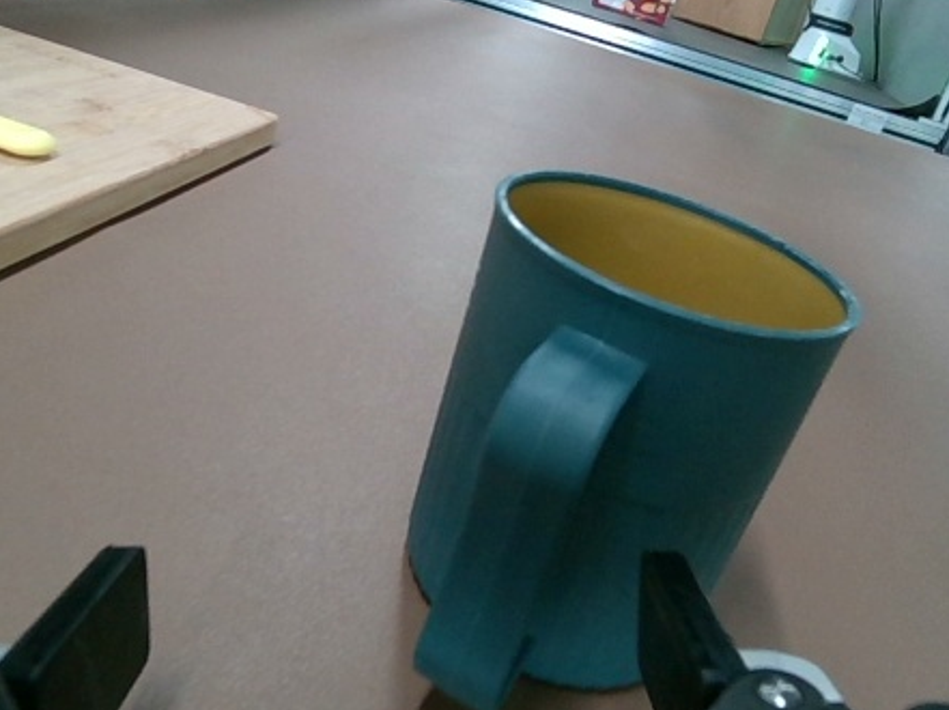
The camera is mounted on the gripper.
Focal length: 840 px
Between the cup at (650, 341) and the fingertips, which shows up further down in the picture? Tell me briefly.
In the picture, the fingertips appear further down.
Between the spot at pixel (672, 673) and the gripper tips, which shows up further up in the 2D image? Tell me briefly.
In the 2D image, the gripper tips appear further up.
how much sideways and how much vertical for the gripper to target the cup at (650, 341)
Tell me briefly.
Shift it 0.044 m right and 0.049 m up.
